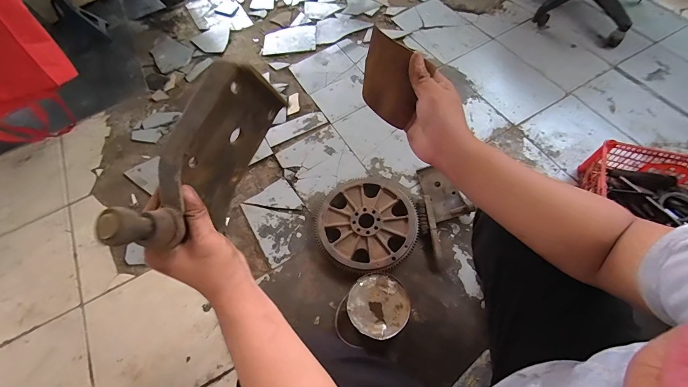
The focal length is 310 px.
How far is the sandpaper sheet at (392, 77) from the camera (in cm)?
42.2
